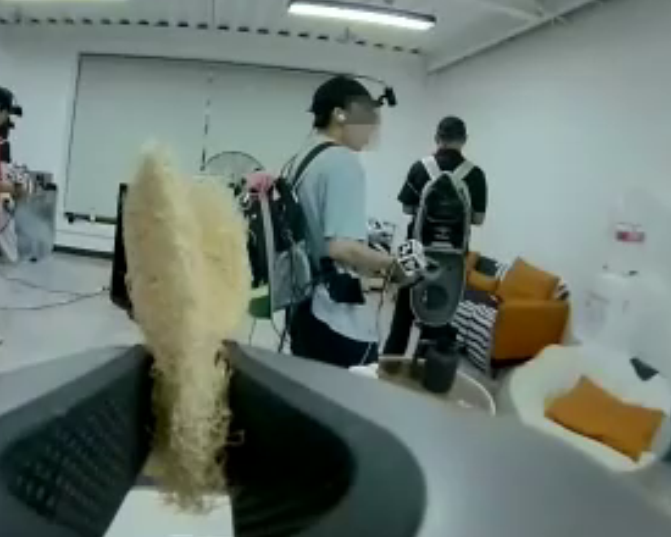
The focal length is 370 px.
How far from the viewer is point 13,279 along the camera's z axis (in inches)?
104.93

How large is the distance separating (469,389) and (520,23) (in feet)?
10.086

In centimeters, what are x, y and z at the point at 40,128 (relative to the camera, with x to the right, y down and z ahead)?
(-353.5, -160.0, 326.5)

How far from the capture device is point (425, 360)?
1684 millimetres

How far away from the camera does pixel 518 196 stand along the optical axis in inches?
136.04

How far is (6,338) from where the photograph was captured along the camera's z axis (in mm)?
1863

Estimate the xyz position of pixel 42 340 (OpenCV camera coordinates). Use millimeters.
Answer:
(-1889, 614, 2013)

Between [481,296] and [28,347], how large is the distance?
3.485 m

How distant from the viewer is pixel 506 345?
2.860 m

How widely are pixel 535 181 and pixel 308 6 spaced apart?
2425 millimetres

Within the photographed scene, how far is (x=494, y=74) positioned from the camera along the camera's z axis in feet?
11.681

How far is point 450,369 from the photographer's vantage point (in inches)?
64.76

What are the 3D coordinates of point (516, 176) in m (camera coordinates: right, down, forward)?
(1.710, -0.759, 3.474)

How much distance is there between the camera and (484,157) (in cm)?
382.5

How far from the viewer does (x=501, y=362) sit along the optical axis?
9.532 ft
